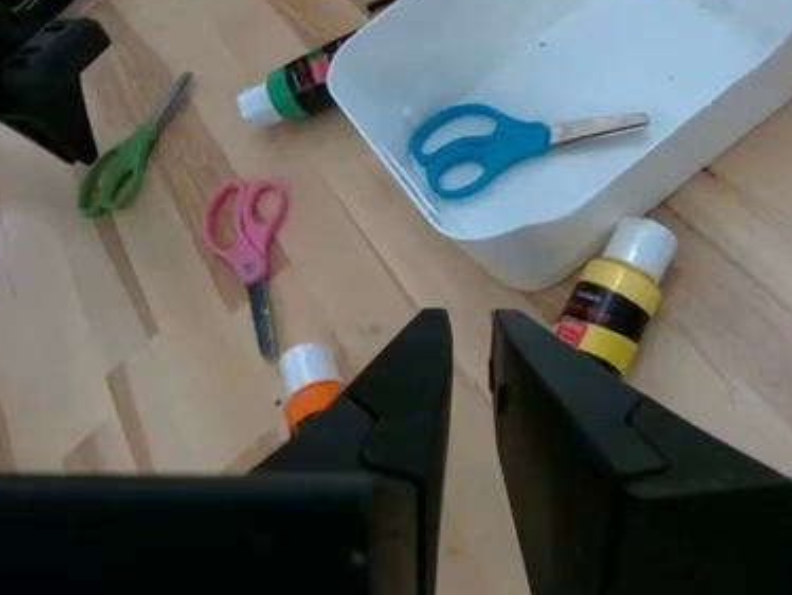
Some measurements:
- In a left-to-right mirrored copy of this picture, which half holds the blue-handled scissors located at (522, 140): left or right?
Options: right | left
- left
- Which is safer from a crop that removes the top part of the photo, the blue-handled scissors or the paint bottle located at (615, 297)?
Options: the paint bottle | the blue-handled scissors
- the paint bottle
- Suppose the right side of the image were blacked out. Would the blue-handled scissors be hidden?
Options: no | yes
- yes
